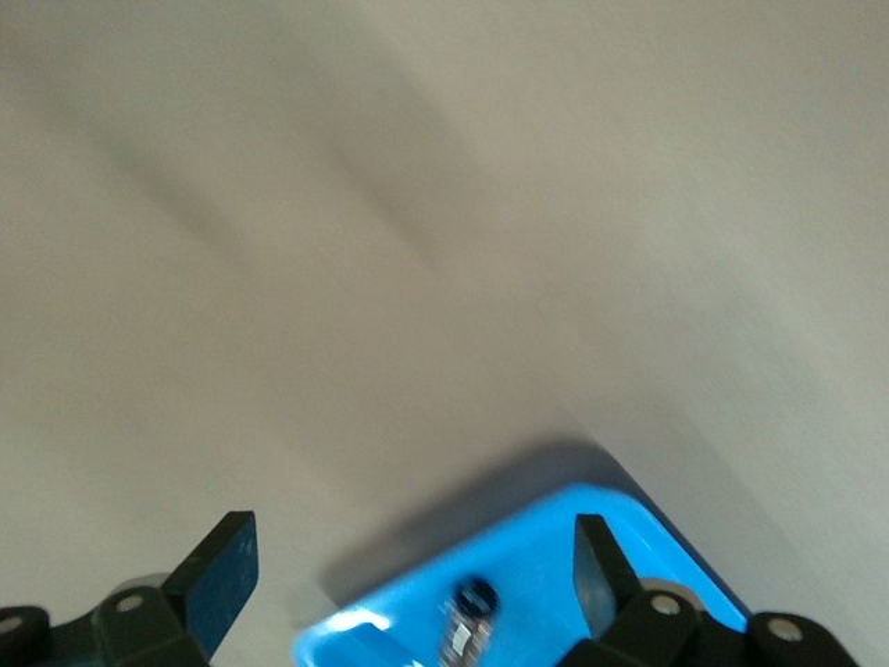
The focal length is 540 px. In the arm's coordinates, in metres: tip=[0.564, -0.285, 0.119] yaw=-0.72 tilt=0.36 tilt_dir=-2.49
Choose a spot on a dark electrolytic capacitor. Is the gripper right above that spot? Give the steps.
Dark electrolytic capacitor: at (474, 605)
Going straight down, the gripper lands at: (446, 357)
Gap right in the picture: about 0.016 m
Gap up in the picture: about -0.159 m
Picture right, in the arm's axes = (cos(yaw), sin(yaw)) = (cos(-0.72), sin(-0.72)) = (0.752, -0.659)
Picture up, in the arm's axes = (-sin(yaw), cos(yaw)) = (0.659, 0.752)
Move = gap right * picture right + gap up * picture up = 0.016 * (0.752, -0.659) + (-0.159) * (0.659, 0.752) = (-0.093, -0.130) m
Target = tip + move = (0.564, -0.285) + (-0.093, -0.130) = (0.471, -0.415) m
Distance to move = sqrt((-0.093)^2 + (-0.130)^2) = 0.160 m
Lined up (within 0.02 m)? 0.160 >= 0.02, so no
